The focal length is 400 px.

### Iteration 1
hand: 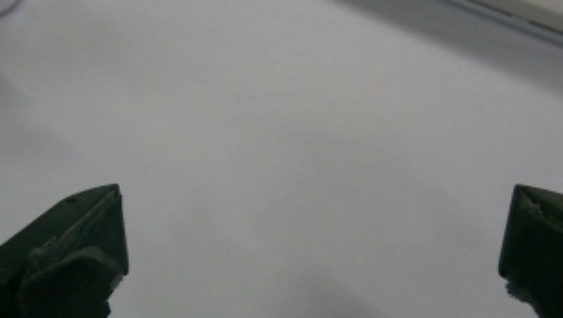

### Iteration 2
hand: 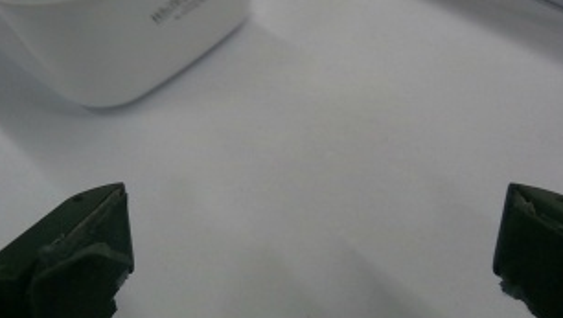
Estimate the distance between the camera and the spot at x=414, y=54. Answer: About 194 mm.
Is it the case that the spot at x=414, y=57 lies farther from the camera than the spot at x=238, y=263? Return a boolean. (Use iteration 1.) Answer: true
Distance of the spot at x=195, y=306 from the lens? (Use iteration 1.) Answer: Somewhere near 143 mm.
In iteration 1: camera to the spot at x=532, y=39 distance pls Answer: Approximately 232 mm.
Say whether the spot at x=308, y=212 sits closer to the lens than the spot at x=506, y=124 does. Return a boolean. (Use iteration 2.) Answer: true
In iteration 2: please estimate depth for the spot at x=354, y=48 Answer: Approximately 196 mm.
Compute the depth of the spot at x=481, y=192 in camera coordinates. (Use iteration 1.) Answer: It's roughly 170 mm from the lens.
